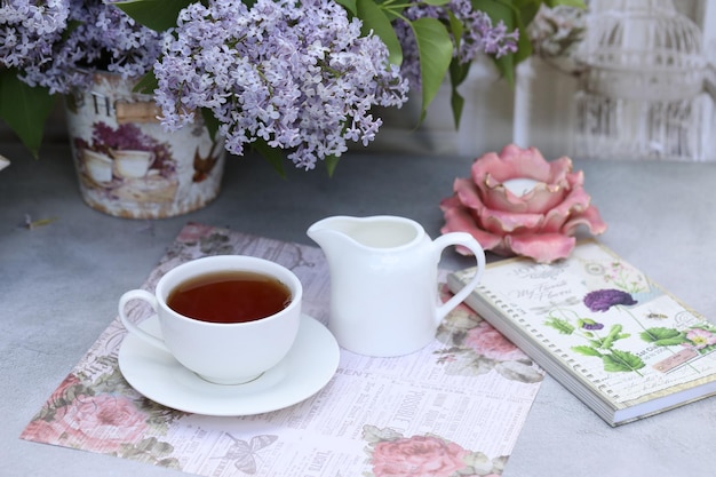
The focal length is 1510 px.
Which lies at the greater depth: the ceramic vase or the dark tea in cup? The ceramic vase
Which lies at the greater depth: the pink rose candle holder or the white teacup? The pink rose candle holder
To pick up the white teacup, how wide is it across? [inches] Roughly 3.3 inches
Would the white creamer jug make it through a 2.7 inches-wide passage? Nope
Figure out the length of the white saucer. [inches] Roughly 5.5 inches
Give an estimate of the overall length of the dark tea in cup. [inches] Roughly 3.3 inches
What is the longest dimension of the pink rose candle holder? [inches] Roughly 4.9 inches
